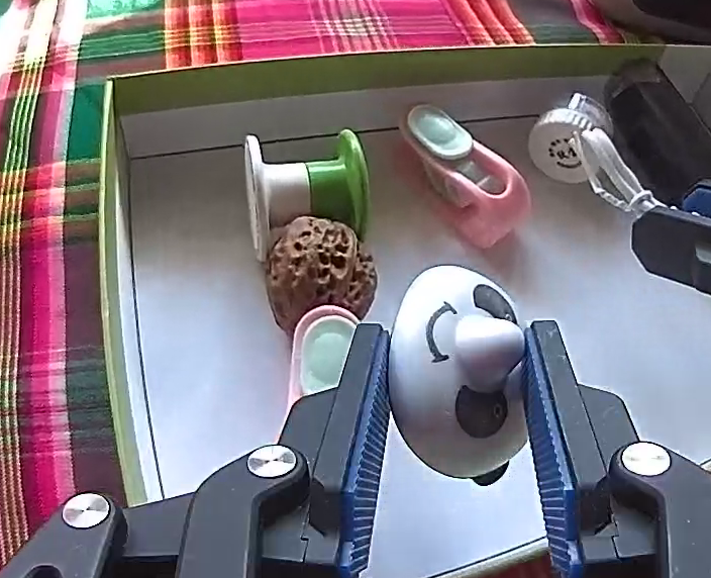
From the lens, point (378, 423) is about 105 millimeters away.
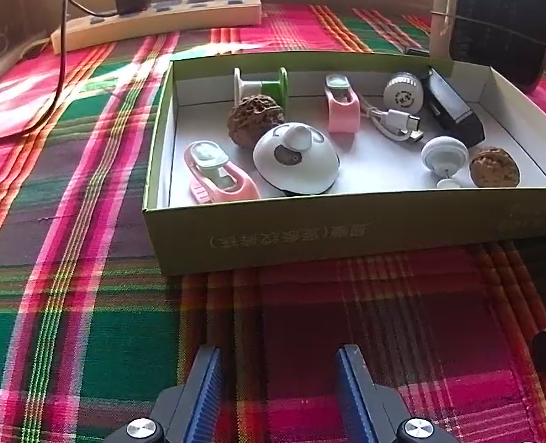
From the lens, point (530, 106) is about 212 millimeters away.
